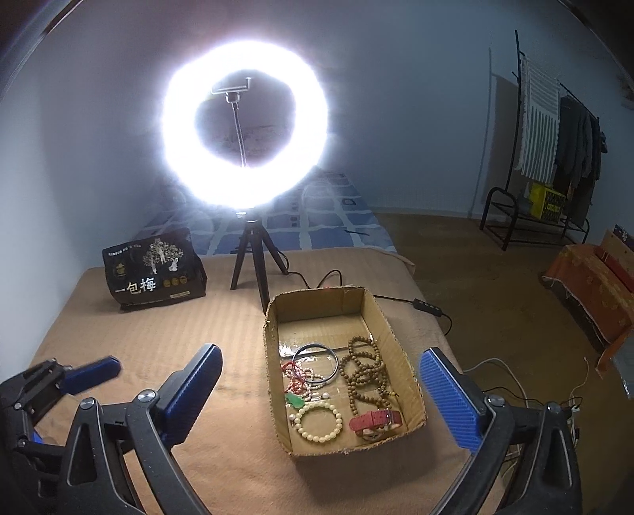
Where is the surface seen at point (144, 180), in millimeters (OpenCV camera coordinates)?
(-810, -441, 858)

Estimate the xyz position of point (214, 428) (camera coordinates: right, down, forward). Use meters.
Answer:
(-0.143, 0.211, 0.266)

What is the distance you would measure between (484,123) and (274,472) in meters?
2.243

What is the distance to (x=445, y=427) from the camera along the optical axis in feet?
0.860

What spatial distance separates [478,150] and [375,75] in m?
0.995

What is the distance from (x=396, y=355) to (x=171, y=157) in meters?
0.470

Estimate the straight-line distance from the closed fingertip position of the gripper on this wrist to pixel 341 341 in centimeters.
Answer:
27.6

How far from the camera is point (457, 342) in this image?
79.3 cm

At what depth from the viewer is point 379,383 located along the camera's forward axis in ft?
1.051

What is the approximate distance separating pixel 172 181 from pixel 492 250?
1.968 m

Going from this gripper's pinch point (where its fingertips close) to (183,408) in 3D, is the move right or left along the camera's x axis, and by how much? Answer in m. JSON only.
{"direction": "left", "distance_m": 0.051}

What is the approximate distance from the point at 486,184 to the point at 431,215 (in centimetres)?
61.4

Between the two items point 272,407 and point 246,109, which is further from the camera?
point 246,109

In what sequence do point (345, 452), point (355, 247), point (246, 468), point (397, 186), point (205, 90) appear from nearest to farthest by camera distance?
1. point (345, 452)
2. point (246, 468)
3. point (205, 90)
4. point (355, 247)
5. point (397, 186)

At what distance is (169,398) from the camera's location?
66mm

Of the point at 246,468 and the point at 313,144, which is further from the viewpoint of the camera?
the point at 313,144

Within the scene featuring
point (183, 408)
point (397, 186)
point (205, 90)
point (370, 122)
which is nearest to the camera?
point (183, 408)

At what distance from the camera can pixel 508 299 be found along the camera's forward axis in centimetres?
96.6

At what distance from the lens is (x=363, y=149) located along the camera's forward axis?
149.4 centimetres

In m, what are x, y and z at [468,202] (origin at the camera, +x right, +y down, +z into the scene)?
(1.272, -0.616, 1.721)

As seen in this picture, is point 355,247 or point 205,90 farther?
point 355,247

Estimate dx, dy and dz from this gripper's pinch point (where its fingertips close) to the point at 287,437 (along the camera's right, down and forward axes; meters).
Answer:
(-0.040, 0.161, 0.119)

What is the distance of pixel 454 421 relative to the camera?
7.1cm

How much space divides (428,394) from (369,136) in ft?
5.244

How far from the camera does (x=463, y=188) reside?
165.4 cm

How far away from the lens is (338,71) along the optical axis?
3.799 ft

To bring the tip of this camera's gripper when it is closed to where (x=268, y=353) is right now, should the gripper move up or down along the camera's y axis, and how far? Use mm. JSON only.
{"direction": "down", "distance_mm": 70}
